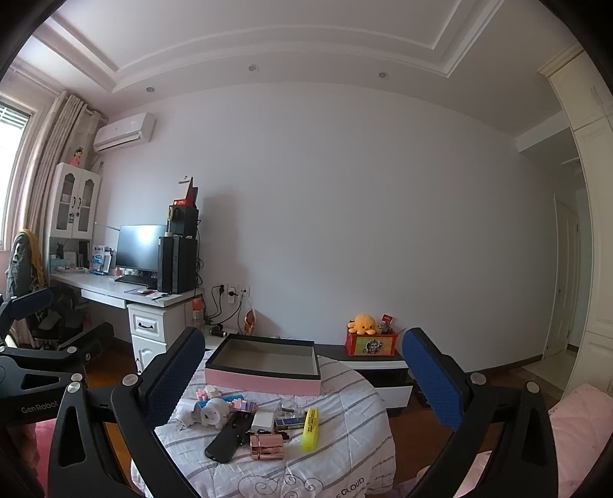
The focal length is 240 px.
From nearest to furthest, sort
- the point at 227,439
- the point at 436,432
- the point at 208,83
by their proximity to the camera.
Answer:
the point at 227,439 < the point at 436,432 < the point at 208,83

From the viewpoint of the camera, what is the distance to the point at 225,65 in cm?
137.3

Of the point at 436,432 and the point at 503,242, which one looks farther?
the point at 503,242

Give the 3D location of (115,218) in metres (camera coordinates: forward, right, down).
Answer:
(1.706, -1.773, -0.421)

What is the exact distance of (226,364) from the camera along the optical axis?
0.600m

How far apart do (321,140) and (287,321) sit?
4.553ft

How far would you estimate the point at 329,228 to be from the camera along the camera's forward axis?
165.5cm

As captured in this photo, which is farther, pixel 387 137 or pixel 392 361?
pixel 387 137

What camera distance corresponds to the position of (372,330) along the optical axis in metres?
1.449

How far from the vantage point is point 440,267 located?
164.0 centimetres

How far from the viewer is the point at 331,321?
5.445 ft

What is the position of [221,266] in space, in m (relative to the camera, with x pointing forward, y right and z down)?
(1.671, -0.590, 0.030)

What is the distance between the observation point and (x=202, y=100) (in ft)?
5.501

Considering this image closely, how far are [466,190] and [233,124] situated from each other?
6.777 ft

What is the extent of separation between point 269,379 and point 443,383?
1.648 ft

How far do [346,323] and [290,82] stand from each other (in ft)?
6.806

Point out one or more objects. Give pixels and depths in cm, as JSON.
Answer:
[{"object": "rose-gold case", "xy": [267, 446], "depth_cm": 28.4}, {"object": "remote", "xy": [225, 438], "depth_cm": 30.6}, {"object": "yellow highlighter", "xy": [310, 428], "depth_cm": 35.4}]

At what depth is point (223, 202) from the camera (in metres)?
1.670
